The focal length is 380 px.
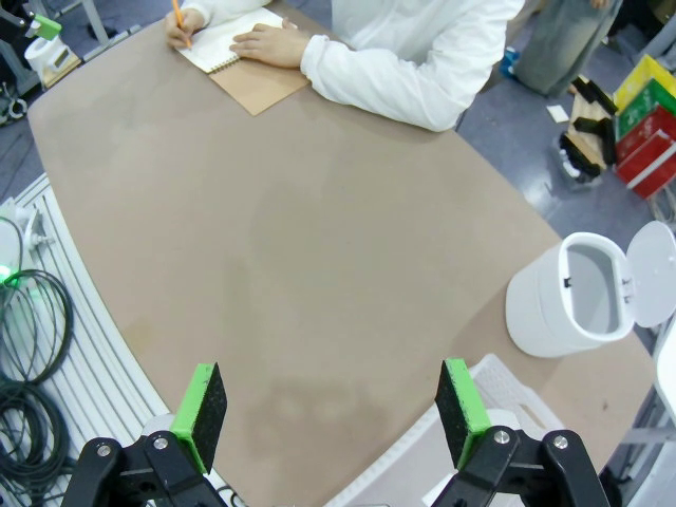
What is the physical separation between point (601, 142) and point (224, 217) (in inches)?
88.40

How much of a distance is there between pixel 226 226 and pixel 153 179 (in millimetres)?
151

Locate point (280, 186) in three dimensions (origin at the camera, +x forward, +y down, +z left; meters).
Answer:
(0.540, -0.109, 0.083)

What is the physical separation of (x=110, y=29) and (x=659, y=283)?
290.4 cm

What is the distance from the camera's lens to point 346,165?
561mm

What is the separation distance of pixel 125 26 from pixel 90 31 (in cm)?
35.5

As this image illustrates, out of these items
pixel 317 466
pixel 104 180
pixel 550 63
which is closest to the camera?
pixel 317 466

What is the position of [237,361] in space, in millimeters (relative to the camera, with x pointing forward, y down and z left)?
(453, 123, 125)

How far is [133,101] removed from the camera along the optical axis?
58.1cm

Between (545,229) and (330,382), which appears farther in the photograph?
(545,229)

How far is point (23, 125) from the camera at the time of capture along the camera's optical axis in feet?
5.198

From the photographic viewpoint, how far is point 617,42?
2.371 meters

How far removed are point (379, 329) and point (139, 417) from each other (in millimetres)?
415

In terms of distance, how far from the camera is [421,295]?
0.502m

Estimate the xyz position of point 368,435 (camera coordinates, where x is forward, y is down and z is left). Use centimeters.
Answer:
(43.4, 21.1, -3.6)

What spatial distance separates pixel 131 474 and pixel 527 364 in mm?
518

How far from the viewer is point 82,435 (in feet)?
1.684

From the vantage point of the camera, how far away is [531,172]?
1.707 metres

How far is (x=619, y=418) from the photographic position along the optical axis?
455 mm

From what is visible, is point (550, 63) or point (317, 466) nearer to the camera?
point (317, 466)

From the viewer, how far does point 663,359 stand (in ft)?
1.601

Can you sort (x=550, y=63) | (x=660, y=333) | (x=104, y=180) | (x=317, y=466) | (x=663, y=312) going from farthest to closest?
(x=550, y=63) → (x=660, y=333) → (x=104, y=180) → (x=317, y=466) → (x=663, y=312)
